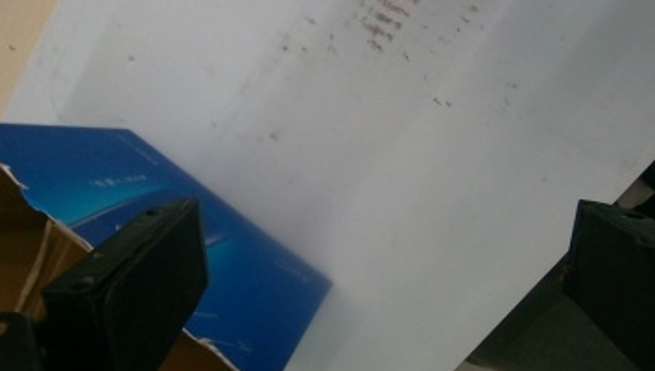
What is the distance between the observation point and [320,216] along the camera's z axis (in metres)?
0.363

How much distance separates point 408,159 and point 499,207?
3.37 inches

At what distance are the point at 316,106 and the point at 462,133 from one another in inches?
4.96

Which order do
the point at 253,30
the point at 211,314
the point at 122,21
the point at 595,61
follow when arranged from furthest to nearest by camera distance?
the point at 122,21
the point at 253,30
the point at 595,61
the point at 211,314

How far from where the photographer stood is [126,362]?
68 millimetres

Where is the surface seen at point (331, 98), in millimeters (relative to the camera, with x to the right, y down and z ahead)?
(4, -75, 347)

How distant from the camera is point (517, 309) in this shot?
40.8cm

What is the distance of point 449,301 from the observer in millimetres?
350

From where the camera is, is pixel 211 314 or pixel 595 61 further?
pixel 595 61

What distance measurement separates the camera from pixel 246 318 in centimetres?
25.4

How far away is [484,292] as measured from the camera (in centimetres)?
34.3

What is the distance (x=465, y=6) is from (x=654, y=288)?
29.9 centimetres

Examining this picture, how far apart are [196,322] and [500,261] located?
24.8 centimetres

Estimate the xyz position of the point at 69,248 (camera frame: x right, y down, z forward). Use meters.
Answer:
(-0.222, 0.054, 0.352)

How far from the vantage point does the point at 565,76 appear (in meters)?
0.306

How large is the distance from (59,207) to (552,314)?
43.5 cm

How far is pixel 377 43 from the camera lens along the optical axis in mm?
332

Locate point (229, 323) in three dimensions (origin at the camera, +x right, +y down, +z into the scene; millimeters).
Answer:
(-58, 82, 240)

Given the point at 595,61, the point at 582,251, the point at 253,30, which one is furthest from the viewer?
the point at 253,30

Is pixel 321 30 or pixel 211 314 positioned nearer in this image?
pixel 211 314

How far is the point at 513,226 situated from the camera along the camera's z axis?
0.330 meters

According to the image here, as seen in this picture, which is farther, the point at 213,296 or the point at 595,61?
the point at 595,61

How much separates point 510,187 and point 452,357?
0.530 feet
